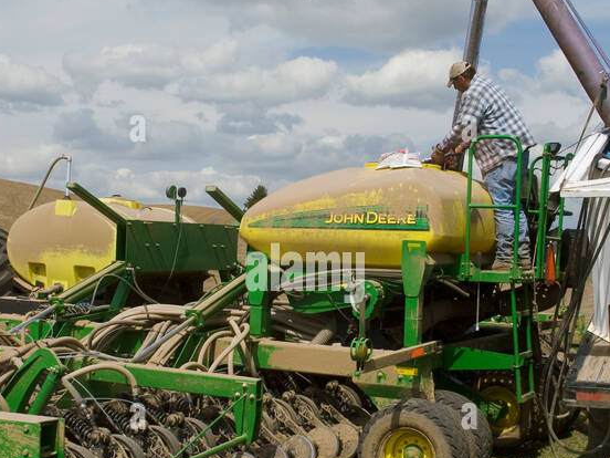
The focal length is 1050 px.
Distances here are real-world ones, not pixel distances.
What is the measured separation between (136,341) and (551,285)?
281 centimetres

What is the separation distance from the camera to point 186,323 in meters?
6.36

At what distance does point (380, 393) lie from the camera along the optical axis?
6233 millimetres

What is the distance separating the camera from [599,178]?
5.87 m

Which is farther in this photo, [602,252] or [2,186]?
[2,186]

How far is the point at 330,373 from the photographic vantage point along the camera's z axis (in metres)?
5.79

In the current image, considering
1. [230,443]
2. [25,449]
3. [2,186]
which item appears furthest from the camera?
[2,186]

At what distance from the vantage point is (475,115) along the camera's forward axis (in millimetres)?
7285

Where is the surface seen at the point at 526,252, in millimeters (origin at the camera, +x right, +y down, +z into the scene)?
(1473, 161, 6995)

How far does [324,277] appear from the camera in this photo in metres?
6.54

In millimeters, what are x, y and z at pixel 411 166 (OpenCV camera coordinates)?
(646, -374, 6425)

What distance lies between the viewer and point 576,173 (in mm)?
5996

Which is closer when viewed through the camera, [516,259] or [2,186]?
[516,259]

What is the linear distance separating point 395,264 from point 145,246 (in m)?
2.36

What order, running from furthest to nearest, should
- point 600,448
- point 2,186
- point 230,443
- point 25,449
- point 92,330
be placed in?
point 2,186
point 92,330
point 600,448
point 230,443
point 25,449

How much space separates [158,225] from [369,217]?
2.30 metres

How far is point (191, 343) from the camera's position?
6.50 m

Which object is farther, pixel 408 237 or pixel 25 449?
pixel 408 237

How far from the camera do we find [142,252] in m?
7.89

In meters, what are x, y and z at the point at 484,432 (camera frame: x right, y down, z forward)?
(1.03, 1.16, 5.96)

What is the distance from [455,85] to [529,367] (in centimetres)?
206

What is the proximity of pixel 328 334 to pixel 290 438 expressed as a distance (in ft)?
2.82

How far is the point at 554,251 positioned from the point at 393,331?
3.92ft
